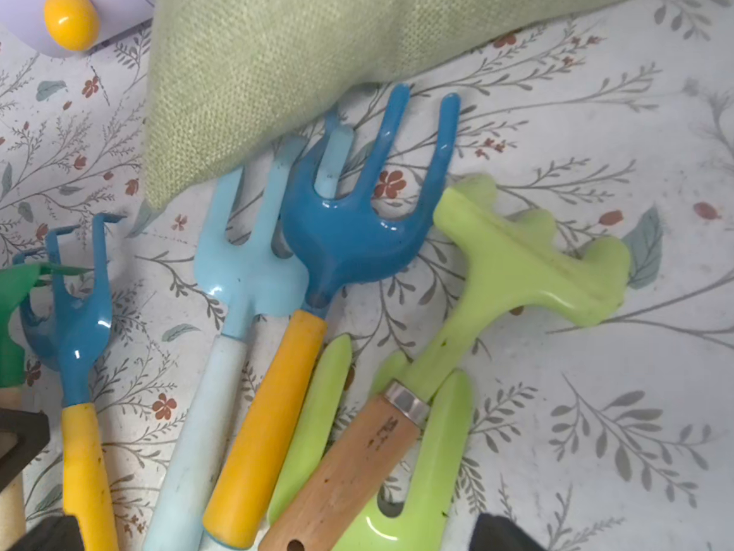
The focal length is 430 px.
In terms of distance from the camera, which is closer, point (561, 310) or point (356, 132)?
point (561, 310)

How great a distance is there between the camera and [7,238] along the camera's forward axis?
0.875 feet

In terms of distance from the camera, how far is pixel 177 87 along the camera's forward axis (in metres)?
0.153

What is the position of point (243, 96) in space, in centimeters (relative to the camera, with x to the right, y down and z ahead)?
(-4.7, -6.3, 15.6)

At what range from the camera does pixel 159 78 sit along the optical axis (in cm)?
15.5

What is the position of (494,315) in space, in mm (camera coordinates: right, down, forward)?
(48, 15, 183)

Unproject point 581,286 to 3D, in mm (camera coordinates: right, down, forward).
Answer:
(76, 5, 179)

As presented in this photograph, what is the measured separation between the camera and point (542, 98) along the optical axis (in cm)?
23.2

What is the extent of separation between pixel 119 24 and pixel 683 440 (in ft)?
1.201

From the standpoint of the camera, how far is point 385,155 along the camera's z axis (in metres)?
0.233

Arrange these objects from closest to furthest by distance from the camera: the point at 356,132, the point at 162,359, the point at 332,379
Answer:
the point at 332,379 < the point at 162,359 < the point at 356,132

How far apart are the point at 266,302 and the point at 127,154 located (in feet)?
0.509

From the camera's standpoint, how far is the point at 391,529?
6.90 inches

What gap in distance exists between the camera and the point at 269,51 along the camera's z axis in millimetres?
150

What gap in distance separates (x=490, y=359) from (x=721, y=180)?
11.1 cm

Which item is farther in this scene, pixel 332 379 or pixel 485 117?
pixel 485 117

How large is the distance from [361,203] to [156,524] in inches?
6.93

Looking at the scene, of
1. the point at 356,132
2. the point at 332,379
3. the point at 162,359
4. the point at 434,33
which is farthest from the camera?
the point at 356,132

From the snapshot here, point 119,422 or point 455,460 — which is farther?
point 119,422

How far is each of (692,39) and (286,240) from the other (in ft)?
0.648

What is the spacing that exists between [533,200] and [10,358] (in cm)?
27.2

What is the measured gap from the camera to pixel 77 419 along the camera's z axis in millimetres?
194

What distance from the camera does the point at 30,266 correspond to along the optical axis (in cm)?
20.6
